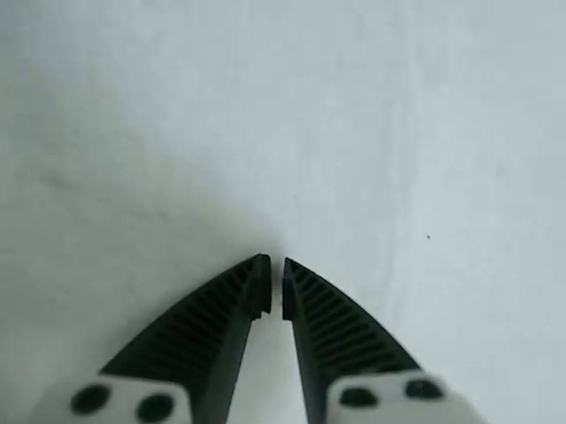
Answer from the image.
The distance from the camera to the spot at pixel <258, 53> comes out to 5 in.
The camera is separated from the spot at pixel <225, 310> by 4 in.
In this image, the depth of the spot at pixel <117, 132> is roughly 5 in.
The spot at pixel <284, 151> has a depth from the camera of 5 in.
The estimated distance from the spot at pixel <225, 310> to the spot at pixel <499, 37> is 5 in.
